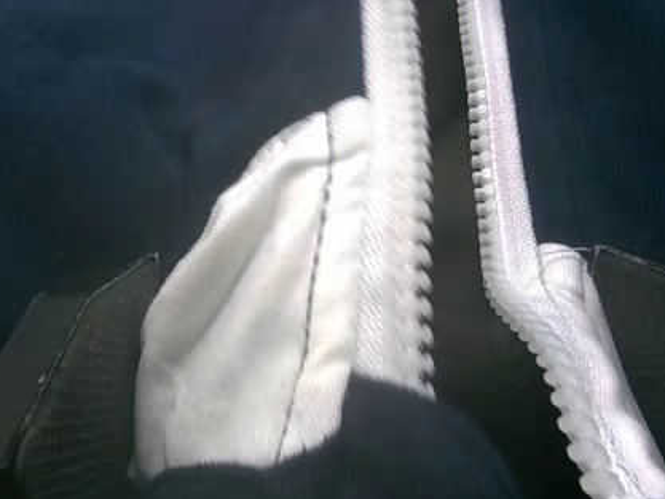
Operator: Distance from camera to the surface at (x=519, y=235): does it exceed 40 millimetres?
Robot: yes
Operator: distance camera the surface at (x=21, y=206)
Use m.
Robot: It's roughly 0.090 metres from the lens.
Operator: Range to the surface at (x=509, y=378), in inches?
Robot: It's roughly 3.5 inches from the lens.
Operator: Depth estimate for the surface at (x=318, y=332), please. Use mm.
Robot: Somewhere near 83 millimetres.
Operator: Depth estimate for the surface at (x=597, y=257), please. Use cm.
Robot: The depth is 9.8 centimetres.
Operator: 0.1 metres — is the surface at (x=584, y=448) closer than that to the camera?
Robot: yes
